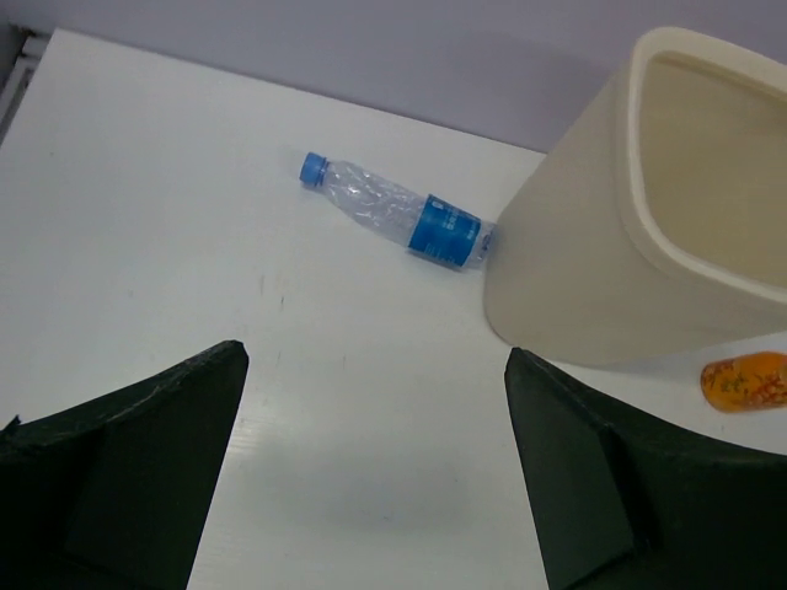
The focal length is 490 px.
The horizontal direction the small orange bottle @ (750, 381) must move in the image to reach the blue-capped bottle @ (431, 226) is left.
Along the image's vertical axis, the blue-capped bottle @ (431, 226) is displaced from the small orange bottle @ (750, 381) in this direction: up.
